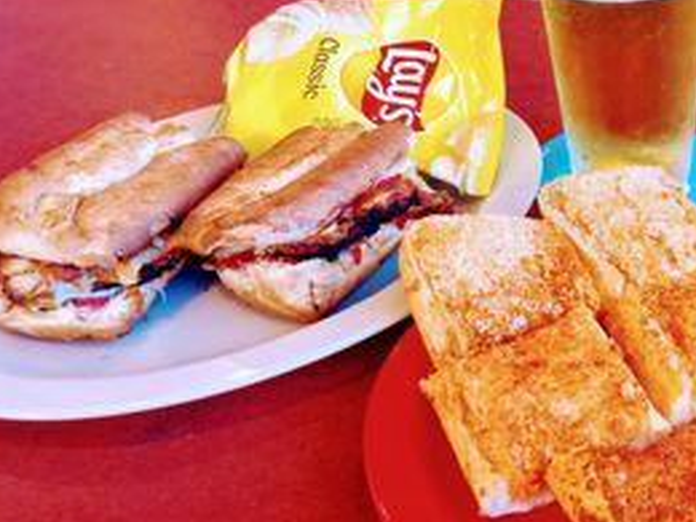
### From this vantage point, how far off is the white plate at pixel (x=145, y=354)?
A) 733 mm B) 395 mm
A

